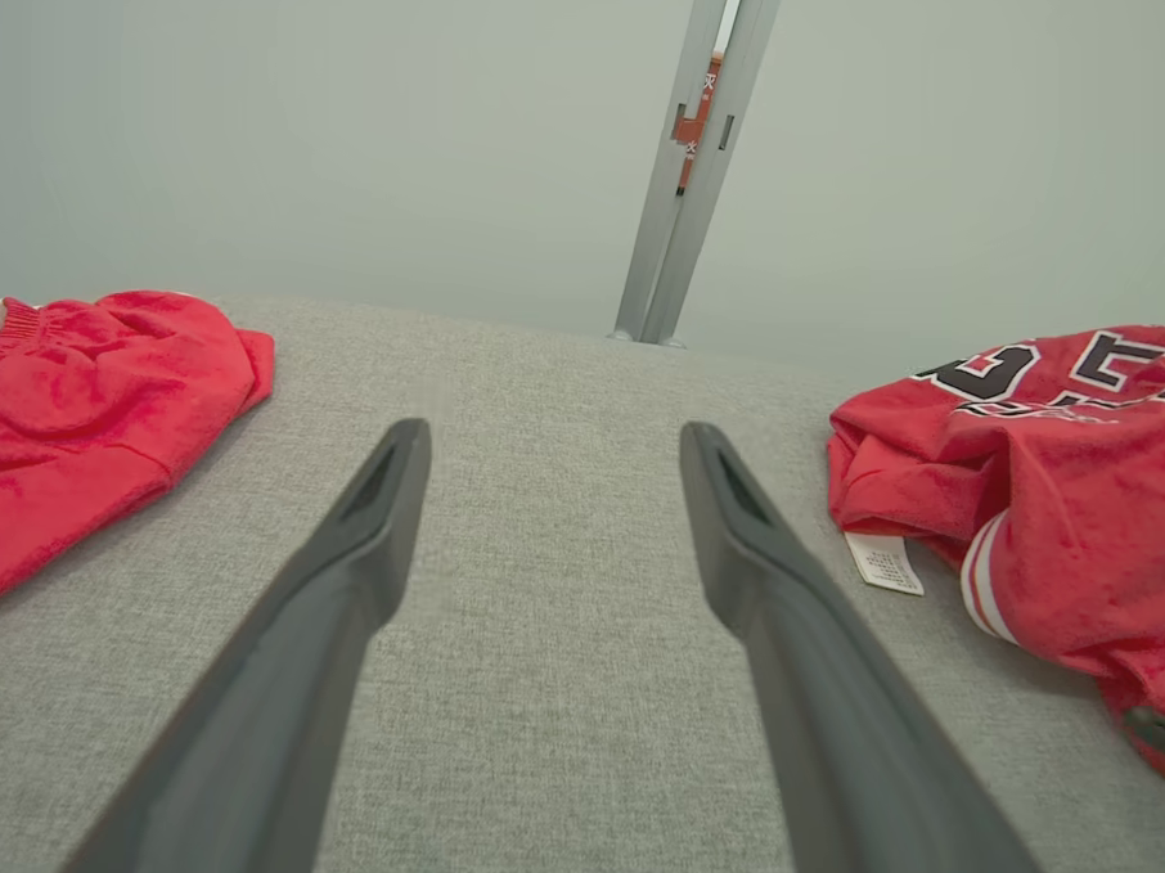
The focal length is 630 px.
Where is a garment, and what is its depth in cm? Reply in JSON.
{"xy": [1075, 458], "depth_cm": 22.3}
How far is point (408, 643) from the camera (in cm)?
21.2
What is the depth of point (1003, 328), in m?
0.786
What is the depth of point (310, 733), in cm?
6.4
